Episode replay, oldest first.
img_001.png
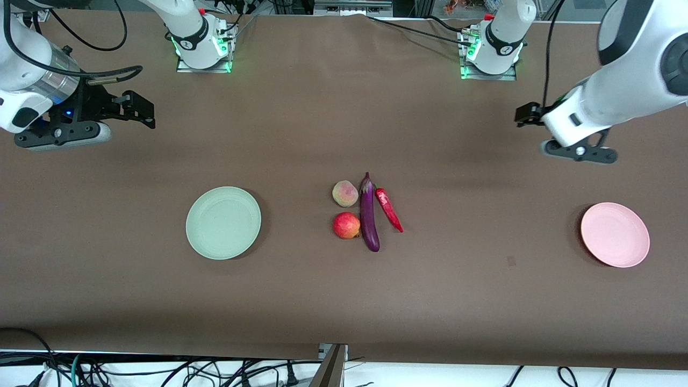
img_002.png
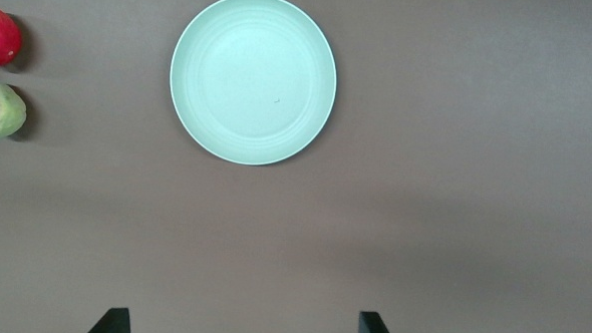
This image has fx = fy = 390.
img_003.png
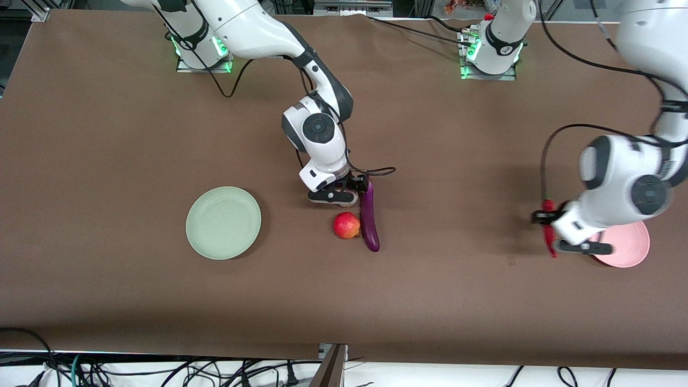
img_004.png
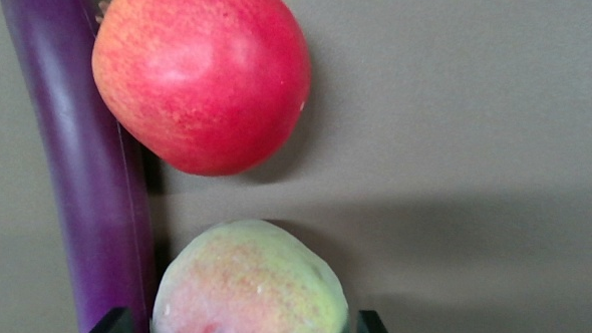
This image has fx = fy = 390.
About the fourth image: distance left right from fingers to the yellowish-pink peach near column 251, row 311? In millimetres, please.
Best guess: 3 mm right.

